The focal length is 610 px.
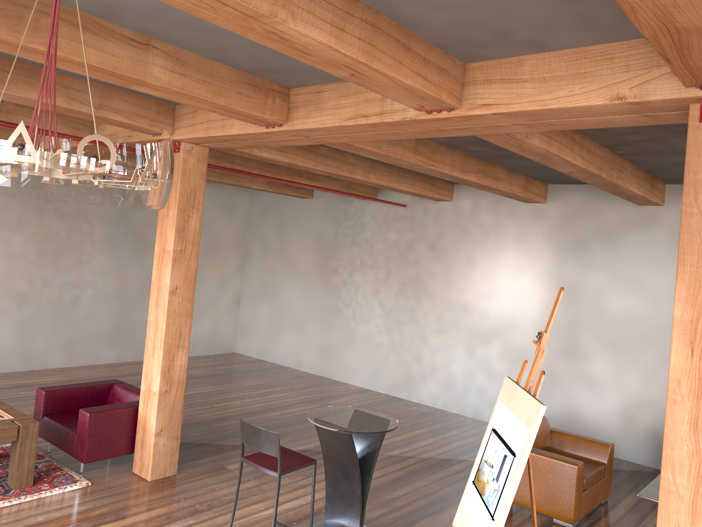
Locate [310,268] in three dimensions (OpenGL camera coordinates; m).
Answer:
(-0.73, -0.60, -11.03)

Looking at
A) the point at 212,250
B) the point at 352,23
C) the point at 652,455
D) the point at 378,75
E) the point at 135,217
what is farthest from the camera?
the point at 212,250

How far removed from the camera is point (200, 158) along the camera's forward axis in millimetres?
5690

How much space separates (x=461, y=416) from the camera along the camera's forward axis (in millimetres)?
8762

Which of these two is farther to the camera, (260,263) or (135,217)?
(260,263)

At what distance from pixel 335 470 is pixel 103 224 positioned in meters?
6.76

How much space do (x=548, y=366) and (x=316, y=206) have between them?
16.2ft

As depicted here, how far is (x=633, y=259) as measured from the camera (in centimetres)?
754

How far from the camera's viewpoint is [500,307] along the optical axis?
8.62 m

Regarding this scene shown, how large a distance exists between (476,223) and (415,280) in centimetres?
136

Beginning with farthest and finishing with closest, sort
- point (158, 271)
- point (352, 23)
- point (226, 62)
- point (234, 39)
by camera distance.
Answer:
point (158, 271)
point (226, 62)
point (234, 39)
point (352, 23)

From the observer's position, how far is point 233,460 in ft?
20.3

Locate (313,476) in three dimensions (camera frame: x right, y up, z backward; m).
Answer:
(-0.27, -1.72, -4.35)

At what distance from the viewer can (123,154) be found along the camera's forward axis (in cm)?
170

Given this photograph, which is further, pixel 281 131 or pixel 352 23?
pixel 281 131

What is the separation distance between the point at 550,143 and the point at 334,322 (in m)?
6.60

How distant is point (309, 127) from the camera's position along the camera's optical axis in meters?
4.36

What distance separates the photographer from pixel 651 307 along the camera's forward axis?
24.2 ft

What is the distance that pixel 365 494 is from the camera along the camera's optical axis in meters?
4.70

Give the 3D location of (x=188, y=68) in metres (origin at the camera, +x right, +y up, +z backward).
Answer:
(-1.03, 1.05, -3.83)

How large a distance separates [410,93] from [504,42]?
55cm

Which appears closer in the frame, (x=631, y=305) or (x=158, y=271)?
(x=158, y=271)

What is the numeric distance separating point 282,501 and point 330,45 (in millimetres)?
4130
